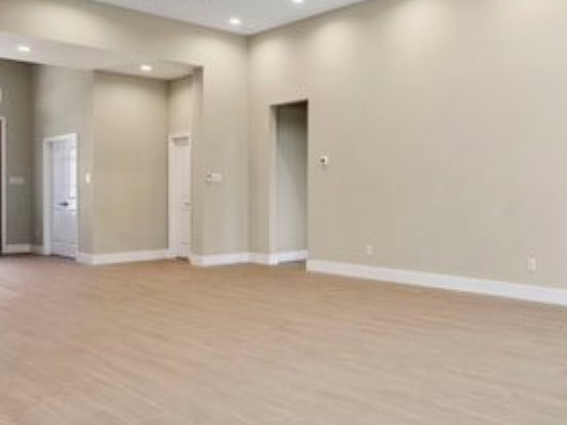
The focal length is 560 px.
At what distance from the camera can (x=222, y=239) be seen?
912cm

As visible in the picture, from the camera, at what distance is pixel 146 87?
10.1 meters

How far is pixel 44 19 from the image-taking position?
769 cm

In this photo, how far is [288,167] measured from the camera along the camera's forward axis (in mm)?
9121

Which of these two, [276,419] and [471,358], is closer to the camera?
[276,419]

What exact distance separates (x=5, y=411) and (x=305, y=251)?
21.0 feet

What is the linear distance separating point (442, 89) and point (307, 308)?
2842 mm

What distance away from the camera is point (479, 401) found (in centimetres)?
286

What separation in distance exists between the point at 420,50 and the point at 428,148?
1180 millimetres

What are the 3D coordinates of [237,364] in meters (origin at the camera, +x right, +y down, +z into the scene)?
(-0.25, 0.98, 3.88)

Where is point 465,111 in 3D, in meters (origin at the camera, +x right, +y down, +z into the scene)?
(2.00, -1.11, 5.84)

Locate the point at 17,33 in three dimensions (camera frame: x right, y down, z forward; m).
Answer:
(-2.95, -2.11, 7.53)

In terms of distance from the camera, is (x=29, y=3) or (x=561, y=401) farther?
(x=29, y=3)

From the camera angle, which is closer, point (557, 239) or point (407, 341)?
point (407, 341)

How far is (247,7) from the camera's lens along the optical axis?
7.82 m

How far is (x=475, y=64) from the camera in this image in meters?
5.71

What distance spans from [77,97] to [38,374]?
274 inches

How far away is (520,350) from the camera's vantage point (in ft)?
12.1

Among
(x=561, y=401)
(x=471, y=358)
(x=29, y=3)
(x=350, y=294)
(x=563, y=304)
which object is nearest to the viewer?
(x=561, y=401)

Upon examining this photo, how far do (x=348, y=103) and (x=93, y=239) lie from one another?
4643 millimetres

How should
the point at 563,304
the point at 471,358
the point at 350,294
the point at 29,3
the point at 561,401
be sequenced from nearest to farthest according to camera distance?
the point at 561,401
the point at 471,358
the point at 563,304
the point at 350,294
the point at 29,3

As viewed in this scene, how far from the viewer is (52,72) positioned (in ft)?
35.5

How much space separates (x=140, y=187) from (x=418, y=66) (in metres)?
5.39
